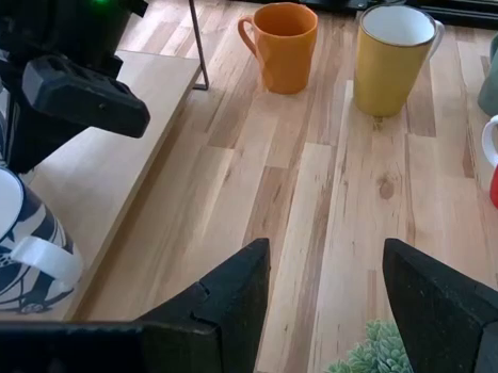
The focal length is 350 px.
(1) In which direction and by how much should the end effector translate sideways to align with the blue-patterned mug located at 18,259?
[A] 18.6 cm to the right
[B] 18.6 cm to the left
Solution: B
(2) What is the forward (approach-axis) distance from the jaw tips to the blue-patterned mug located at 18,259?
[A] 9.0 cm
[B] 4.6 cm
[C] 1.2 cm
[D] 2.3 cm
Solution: A
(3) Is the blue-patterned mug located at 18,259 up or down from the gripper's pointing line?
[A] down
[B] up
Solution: A
